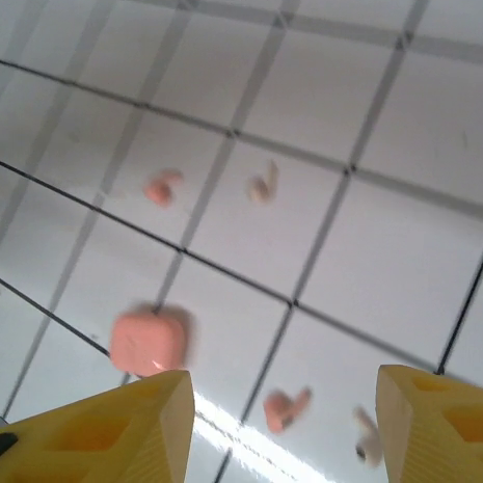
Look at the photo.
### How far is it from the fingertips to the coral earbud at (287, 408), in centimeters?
The fingertips are 19.4cm from the coral earbud at (287, 408).

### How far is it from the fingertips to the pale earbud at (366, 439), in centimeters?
The fingertips are 18.9cm from the pale earbud at (366, 439).

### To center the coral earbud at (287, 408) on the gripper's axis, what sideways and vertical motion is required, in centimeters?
To center the coral earbud at (287, 408) on the tool axis, the gripper moves 0.6cm to the right and 14.9cm down.

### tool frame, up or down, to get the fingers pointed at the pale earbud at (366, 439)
In gripper coordinates, the vertical direction toward the pale earbud at (366, 439) is down.

